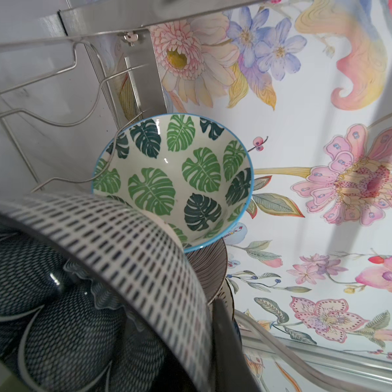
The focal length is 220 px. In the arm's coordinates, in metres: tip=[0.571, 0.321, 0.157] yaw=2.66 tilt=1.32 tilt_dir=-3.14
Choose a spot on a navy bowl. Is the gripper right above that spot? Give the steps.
Navy bowl: pixel (49, 288)
Spot straight below the gripper: (50, 287)
Gap right in the image ~ 0.000 m
Gap up in the image ~ -0.001 m
Image right, in the arm's axes = (cos(yaw), sin(yaw)) = (cos(2.66), sin(2.66)) = (-0.886, 0.463)
Image up, in the arm's axes = (-sin(yaw), cos(yaw)) = (-0.463, -0.886)
Move = gap right * image right + gap up * image up = 0.000 * (-0.886, 0.463) + (-0.001) * (-0.463, -0.886) = (0.000, 0.001) m
Goal = tip + move = (0.571, 0.321) + (0.000, 0.001) = (0.571, 0.322) m
Distance to move = sqrt(0.000**2 + 0.001**2) = 0.001 m
Lined up (within 0.02 m)? 0.001 < 0.02, so yes
